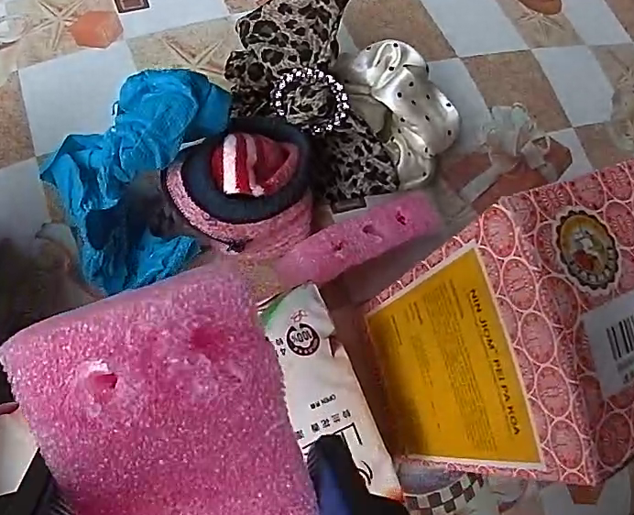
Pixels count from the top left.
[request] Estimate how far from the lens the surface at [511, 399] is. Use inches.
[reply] about 6.1 inches
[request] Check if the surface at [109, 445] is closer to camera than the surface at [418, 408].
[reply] yes
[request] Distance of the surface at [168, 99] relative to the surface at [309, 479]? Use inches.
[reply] about 5.9 inches
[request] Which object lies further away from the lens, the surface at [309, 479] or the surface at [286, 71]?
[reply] the surface at [286, 71]
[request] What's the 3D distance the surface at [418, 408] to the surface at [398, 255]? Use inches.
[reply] about 3.3 inches
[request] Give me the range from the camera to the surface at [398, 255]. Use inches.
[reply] about 10.9 inches
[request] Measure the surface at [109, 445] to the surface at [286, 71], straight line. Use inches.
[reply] about 7.6 inches
